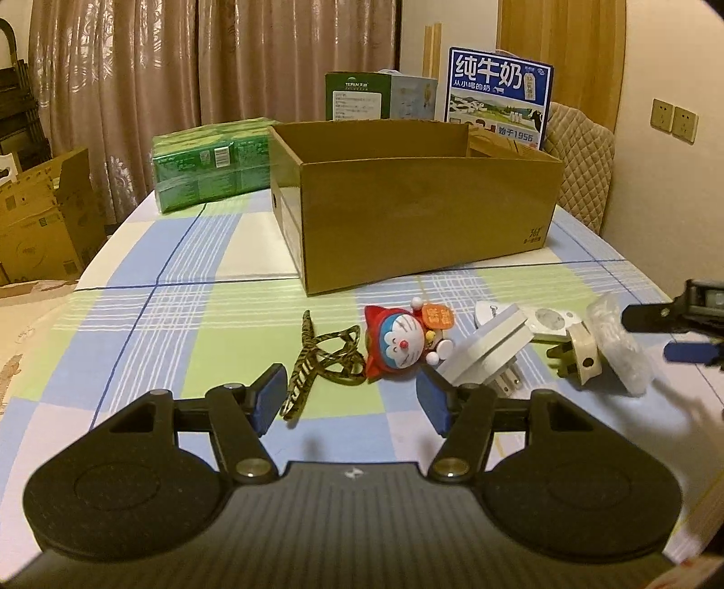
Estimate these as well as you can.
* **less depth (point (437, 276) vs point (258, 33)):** Point (437, 276)
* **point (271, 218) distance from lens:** 469 mm
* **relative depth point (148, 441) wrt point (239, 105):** -1206 mm
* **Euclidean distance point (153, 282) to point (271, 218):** 196 mm
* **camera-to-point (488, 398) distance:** 89 mm
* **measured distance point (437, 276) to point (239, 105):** 1338 mm
